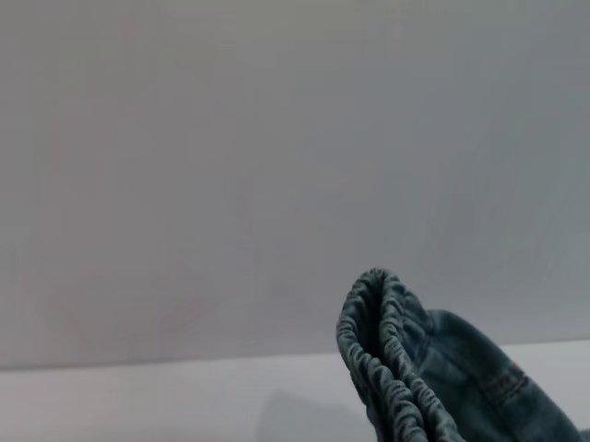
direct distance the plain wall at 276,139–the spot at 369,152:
6.2 cm.
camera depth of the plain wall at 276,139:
33.1 cm.
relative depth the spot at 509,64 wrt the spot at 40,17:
8.4 cm.
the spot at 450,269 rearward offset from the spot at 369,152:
7.5 cm.
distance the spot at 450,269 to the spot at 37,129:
29.8 cm.
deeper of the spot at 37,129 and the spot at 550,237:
The spot at 550,237.
